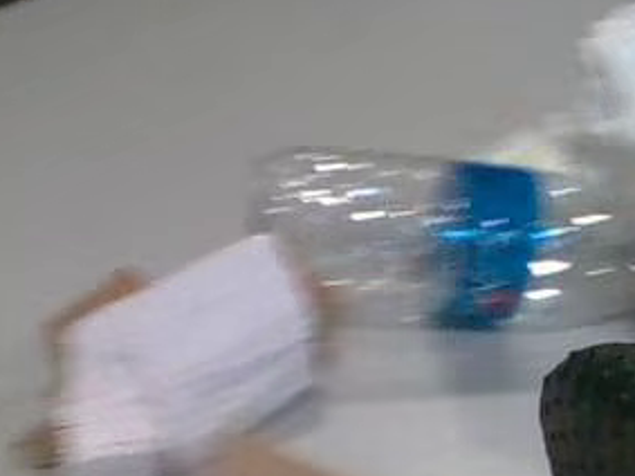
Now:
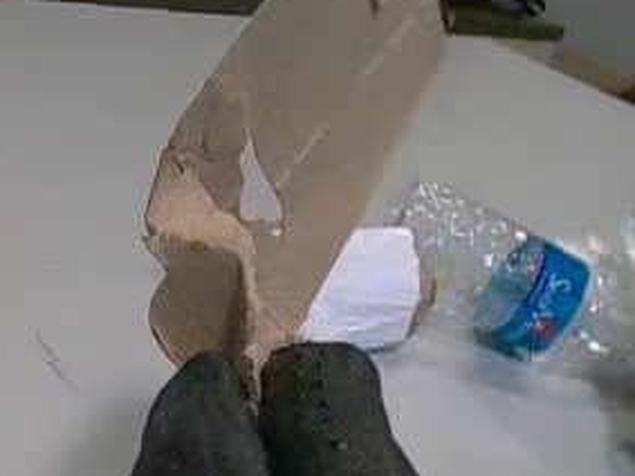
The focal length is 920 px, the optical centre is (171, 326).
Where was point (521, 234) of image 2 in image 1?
[433, 171]
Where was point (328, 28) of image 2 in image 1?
out of view
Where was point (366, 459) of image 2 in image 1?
on the gripper
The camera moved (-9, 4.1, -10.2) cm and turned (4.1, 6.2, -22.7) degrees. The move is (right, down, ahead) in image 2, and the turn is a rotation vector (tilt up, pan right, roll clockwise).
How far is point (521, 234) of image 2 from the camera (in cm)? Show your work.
Same point in image 1: (433, 171)
Lens distortion: small
With the camera's turn undone = (433, 171) rotated by (-4.1, -6.2, 22.7) degrees = (355, 330)
Disparity in x = 355 − 521 = -166 px
Pixels from centre = 355 − 171 = 184 px
Depth = (focal length × move right − pixels from centre × move ahead) / disparity = (920 × (-9) − 184 × (-10.2)) / (-166) = (-8280 − (-1876.8)) / (-166) = -6403.2 / (-166) = 38.6 cm
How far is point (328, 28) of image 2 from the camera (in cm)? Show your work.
Same point in image 1: out of view, so can't triangulate
Depth ≈ 12.9 cm
